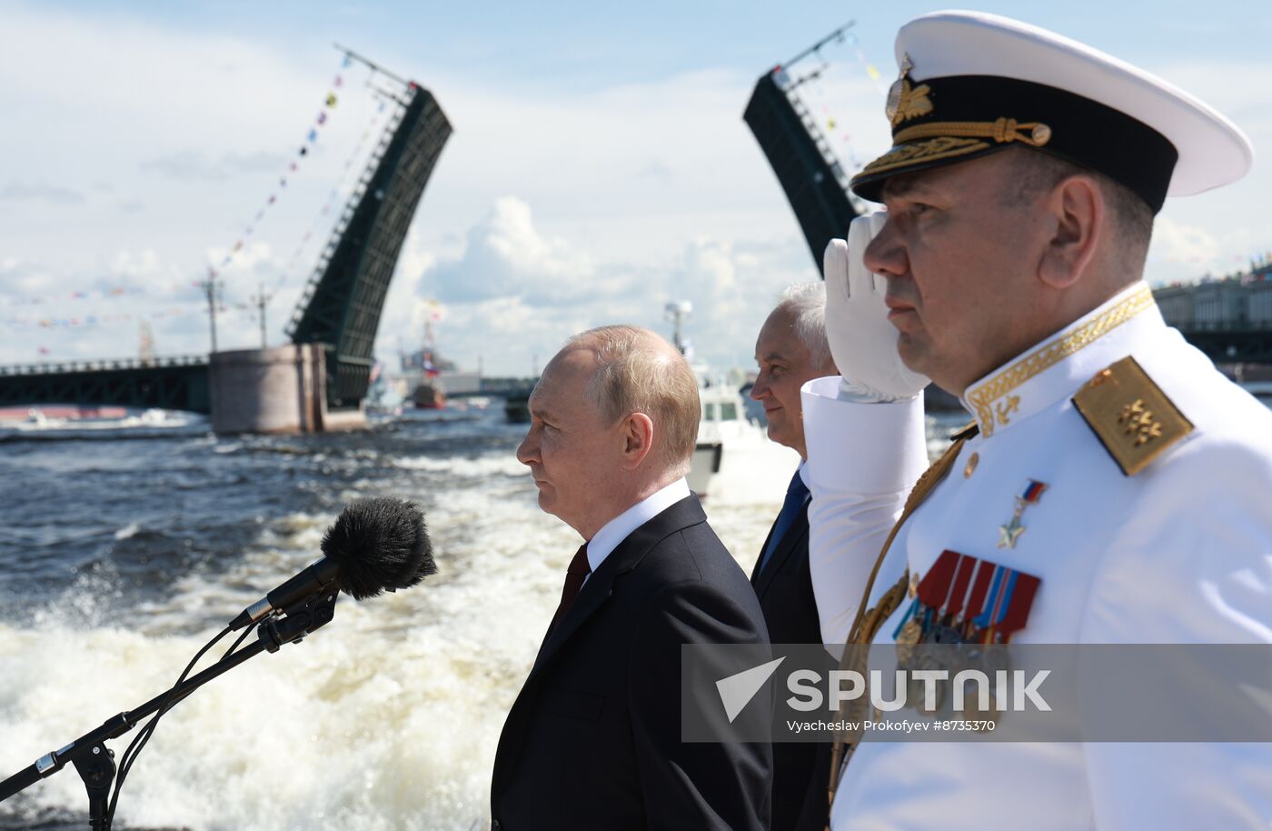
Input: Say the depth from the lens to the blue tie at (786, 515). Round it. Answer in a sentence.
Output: The range from the camera to the blue tie at (786, 515) is 8 feet.
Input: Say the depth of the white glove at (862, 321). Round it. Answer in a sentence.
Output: The range from the camera to the white glove at (862, 321) is 6 feet.
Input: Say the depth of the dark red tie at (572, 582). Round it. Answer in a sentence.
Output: The range from the camera to the dark red tie at (572, 582) is 7 feet.
